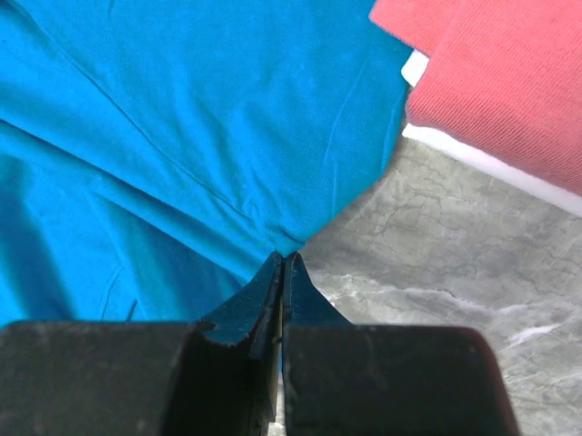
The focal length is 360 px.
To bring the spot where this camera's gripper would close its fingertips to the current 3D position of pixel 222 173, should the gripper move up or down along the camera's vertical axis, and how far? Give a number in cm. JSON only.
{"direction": "up", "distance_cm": 3.8}

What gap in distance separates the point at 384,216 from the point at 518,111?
3.09 inches

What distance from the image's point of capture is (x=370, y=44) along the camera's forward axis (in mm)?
129

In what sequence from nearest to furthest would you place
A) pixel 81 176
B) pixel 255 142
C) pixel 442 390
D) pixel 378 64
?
1. pixel 442 390
2. pixel 378 64
3. pixel 255 142
4. pixel 81 176

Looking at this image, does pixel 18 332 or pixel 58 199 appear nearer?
pixel 18 332

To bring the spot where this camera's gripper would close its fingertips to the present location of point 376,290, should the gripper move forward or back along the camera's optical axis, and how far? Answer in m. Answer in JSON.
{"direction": "forward", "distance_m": 0.022}

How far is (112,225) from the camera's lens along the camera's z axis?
0.19 meters

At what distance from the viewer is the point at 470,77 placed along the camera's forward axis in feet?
0.27

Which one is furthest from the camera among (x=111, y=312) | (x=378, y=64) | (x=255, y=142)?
(x=111, y=312)

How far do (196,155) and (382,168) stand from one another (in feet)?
0.28

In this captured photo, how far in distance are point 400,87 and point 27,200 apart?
0.701 feet

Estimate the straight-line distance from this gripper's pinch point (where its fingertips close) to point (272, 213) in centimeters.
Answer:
2.4

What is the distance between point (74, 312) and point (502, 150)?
254mm

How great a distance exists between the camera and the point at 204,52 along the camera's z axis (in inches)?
5.83

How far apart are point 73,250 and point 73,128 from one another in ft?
0.26

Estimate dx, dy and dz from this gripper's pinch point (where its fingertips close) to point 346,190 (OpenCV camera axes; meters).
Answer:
(0.025, -0.029, 0.002)

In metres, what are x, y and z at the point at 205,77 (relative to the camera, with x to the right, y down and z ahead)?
(-0.039, -0.059, 0.152)

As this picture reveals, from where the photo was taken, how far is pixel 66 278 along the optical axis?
0.733 feet

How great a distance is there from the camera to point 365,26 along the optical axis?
127mm

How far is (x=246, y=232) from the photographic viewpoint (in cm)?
17.1

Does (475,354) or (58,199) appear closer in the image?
(475,354)

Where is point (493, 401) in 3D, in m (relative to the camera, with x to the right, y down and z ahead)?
(0.016, 0.016, 0.030)

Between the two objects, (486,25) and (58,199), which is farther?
(58,199)

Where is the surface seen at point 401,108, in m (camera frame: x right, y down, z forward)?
(0.039, -0.041, 0.135)

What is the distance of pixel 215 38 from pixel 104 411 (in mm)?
146

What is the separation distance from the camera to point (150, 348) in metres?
0.03

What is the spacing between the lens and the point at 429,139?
0.12m
